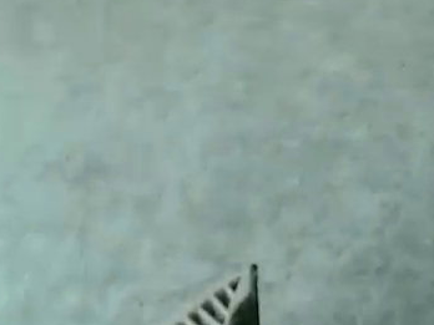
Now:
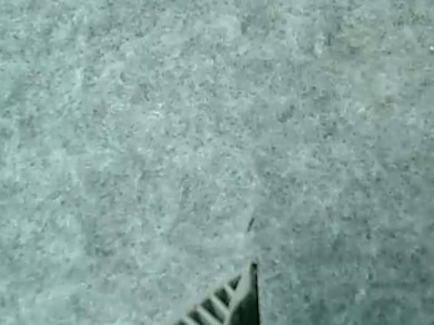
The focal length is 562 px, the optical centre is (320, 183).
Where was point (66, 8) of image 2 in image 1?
hidden
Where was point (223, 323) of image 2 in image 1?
on the gripper
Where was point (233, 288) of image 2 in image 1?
on the gripper
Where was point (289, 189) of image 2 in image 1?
out of view
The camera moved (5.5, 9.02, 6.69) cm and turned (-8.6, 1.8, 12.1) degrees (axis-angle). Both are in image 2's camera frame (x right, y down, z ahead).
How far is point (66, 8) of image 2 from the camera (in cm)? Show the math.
Match in image 1: hidden, so can't triangulate
Depth by eye ≈ 19.5 cm
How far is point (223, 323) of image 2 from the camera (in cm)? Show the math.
Match in image 1: it moves with the camera, so can't triangulate
Depth by eye ≈ 10.4 cm
